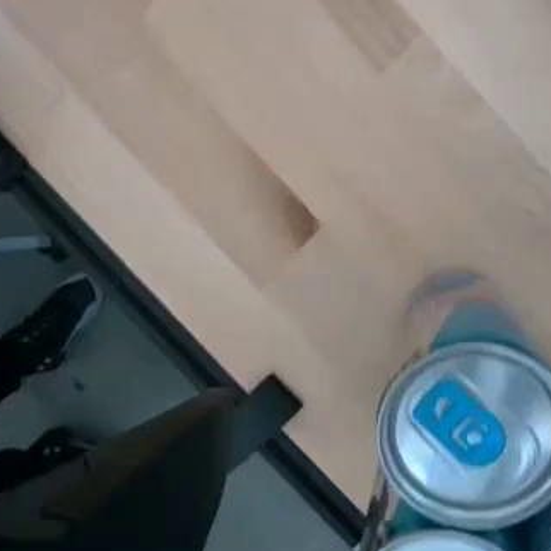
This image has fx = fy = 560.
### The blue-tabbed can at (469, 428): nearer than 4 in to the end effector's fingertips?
yes

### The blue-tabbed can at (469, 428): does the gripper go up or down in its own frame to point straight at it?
down

